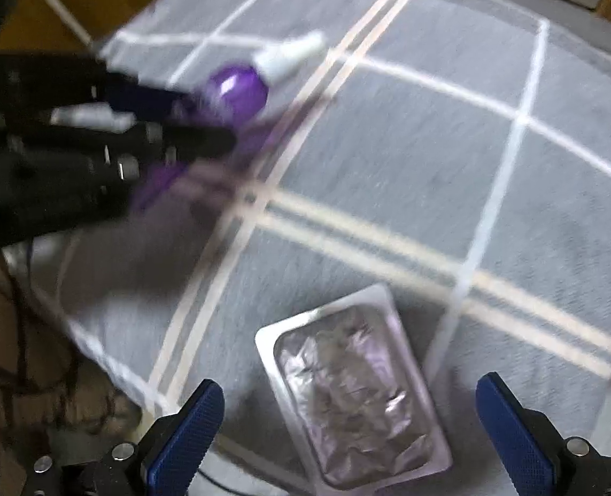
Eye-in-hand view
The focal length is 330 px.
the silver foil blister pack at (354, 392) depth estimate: 5.5 inches.
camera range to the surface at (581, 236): 5.5 inches.
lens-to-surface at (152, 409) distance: 6.4 inches.
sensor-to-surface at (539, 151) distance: 6.2 inches.
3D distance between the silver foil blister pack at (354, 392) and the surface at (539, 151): 6.9 inches.
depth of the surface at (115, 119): 8.9 inches.
